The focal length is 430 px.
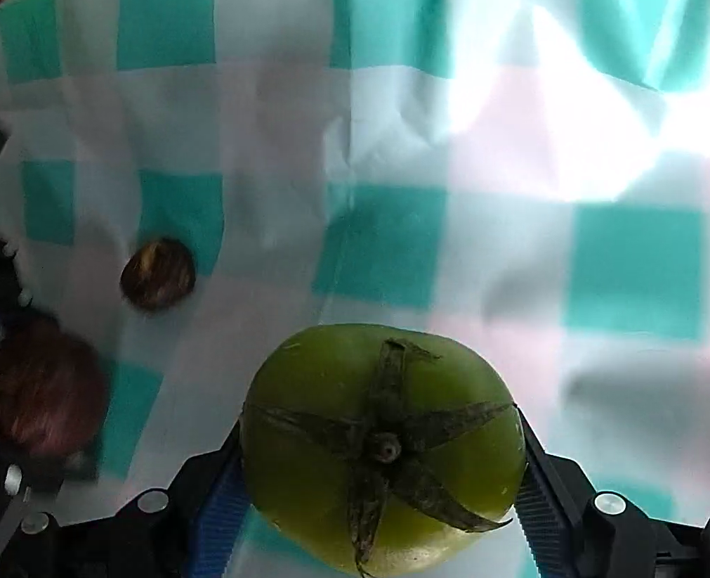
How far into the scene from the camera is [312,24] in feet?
0.51

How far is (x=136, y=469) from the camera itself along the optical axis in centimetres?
16.6

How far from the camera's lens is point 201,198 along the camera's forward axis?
0.714 feet

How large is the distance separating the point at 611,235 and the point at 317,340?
0.13 metres

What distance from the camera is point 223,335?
0.20m

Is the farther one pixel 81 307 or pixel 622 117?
pixel 81 307

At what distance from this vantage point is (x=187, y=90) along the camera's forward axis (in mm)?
183

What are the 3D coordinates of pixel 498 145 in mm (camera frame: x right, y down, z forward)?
(60, -61, 170)

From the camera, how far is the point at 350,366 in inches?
3.31

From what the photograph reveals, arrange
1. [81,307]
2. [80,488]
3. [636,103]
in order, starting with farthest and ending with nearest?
[81,307]
[80,488]
[636,103]

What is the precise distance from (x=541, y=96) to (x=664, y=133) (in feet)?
0.18

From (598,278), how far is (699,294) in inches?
1.69

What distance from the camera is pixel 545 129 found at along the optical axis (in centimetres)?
15.8

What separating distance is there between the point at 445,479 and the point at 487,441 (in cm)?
1.1

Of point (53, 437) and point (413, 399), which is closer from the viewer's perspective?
point (413, 399)

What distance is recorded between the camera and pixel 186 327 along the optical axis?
0.661ft

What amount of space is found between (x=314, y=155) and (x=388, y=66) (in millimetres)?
54

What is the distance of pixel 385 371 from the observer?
3.25 inches

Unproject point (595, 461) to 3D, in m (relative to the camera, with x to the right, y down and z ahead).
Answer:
(0.089, 0.064, 0.134)

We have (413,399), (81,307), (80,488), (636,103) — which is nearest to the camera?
(413,399)

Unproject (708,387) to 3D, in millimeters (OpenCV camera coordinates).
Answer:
(123, 33, 111)

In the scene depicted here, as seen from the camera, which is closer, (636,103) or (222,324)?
(636,103)

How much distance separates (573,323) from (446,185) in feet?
0.27
